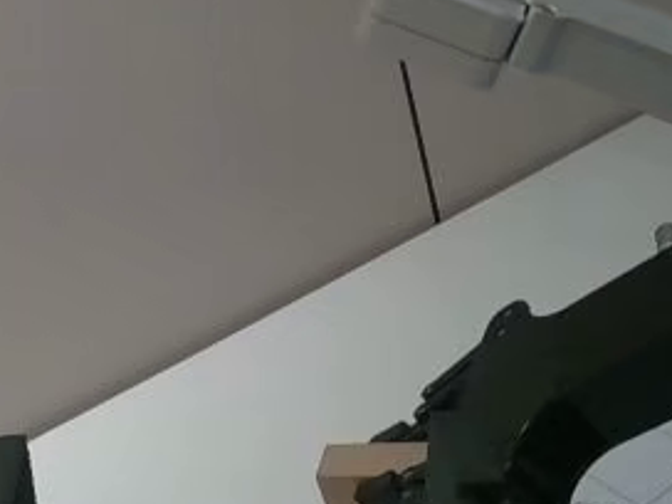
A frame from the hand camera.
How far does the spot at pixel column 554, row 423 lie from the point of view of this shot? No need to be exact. About 30 centimetres from the camera.
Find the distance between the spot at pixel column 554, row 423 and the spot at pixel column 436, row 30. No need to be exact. They're about 12 centimetres apart.
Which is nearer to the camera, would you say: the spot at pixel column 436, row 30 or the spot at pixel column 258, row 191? Pretty sure it's the spot at pixel column 436, row 30.
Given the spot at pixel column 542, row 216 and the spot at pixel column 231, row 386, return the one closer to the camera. It's the spot at pixel column 231, row 386.
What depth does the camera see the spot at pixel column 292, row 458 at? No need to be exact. It's roughly 47 centimetres from the lens.
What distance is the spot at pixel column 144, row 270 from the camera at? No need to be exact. The spot at pixel column 144, row 270 sits about 55 centimetres away.
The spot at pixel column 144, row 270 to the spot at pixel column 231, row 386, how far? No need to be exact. It's about 8 centimetres.
